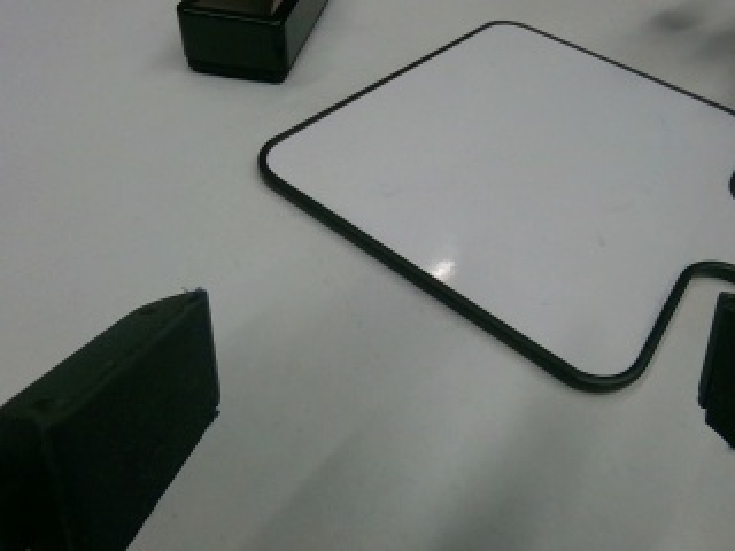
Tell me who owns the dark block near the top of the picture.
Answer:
I can't tell who owns it from the photo.
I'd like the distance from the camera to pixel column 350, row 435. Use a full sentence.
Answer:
Pixel column 350, row 435 is at a depth of 13.3 centimetres.
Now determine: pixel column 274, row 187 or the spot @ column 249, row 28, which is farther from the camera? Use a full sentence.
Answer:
Looking at pixel column 274, row 187 and the spot @ column 249, row 28, the one further back is the spot @ column 249, row 28.
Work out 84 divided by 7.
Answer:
84 divided by 7 is 12.
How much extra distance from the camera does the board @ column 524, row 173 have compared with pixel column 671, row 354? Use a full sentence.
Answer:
The board @ column 524, row 173 is more remote from the camera than pixel column 671, row 354 by 5.3 centimetres.
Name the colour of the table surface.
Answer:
The table surface is white or light grey.
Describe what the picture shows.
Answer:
A flat white panel with a dark rim and rounded corners lies on a pale surface, with a glossy black block near the top and two dark gripper fingers at the sides.
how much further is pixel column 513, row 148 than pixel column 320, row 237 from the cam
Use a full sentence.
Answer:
Behind pixel column 320, row 237, at a greater camera distance, sits pixel column 513, row 148, by 3.7 centimetres.
